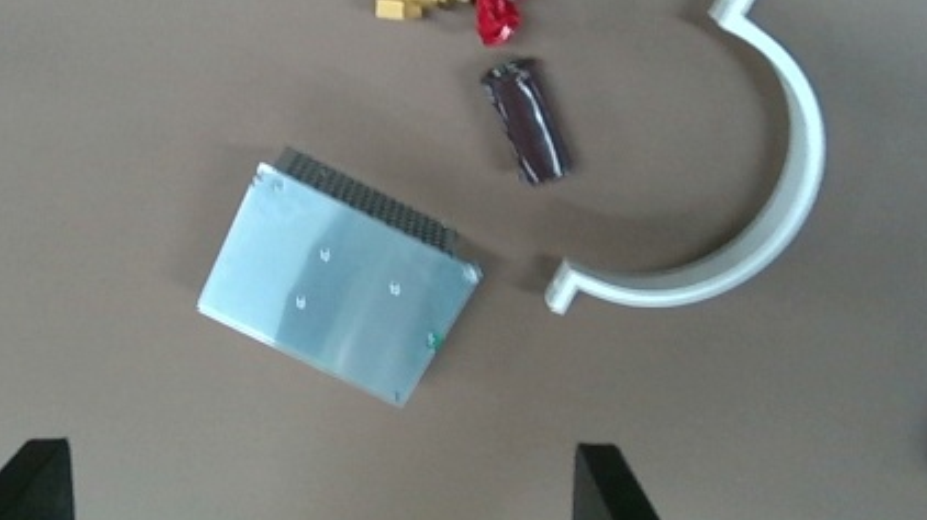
Query: How far ahead along the tool axis is the dark brown cylindrical electrolytic capacitor from the TCP?
A) 23.7 inches
B) 5.0 inches
C) 51.8 inches
D) 10.9 inches
Result: D
Query: Report the horizontal and vertical correction that brings the gripper in line with the dark brown cylindrical electrolytic capacitor.
A) 3.2 inches to the left, then 3.0 inches down
B) 3.2 inches to the left, then 3.0 inches up
C) 3.2 inches to the right, then 3.0 inches down
D) 3.2 inches to the right, then 3.0 inches up
Result: D
